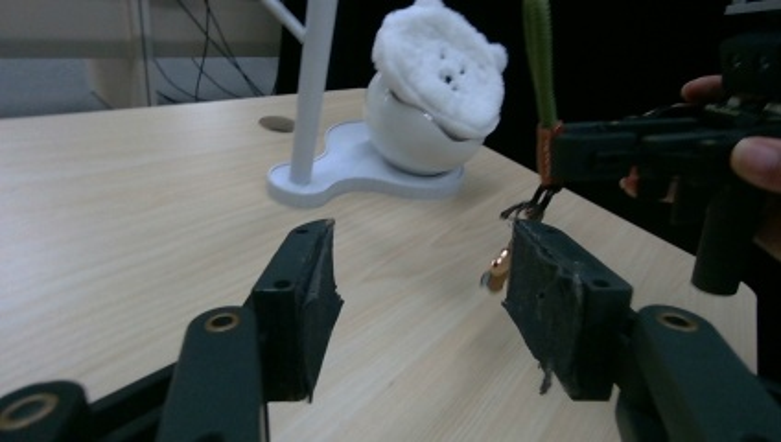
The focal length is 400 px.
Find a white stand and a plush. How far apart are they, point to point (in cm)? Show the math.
White stand: at (350, 170), depth ≈ 40.4 cm
Plush: at (441, 65), depth ≈ 39.0 cm
Difference across the image ≈ 13.5 cm
Depth difference = 40.4 − 39.0 = 1.4 cm
Straight-line distance = √(difference across the image² + depth difference²) = √(13.5² + 1.4²) = 13.6 cm
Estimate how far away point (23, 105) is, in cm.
158.0
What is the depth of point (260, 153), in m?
0.42
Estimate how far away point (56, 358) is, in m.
0.20
